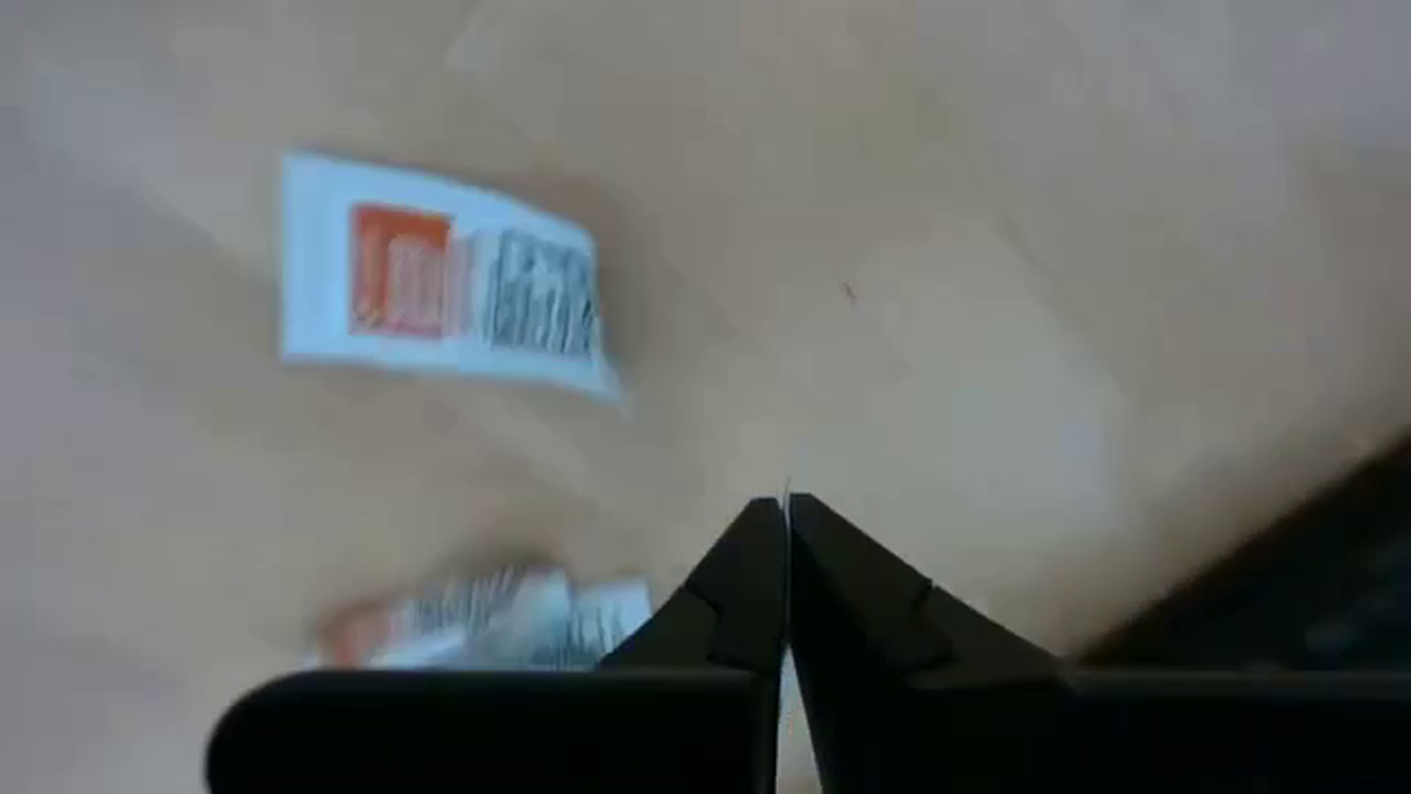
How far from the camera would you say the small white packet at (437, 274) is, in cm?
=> Depth: 11.8 cm.
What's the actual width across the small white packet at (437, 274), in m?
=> I'd put it at 0.033 m.
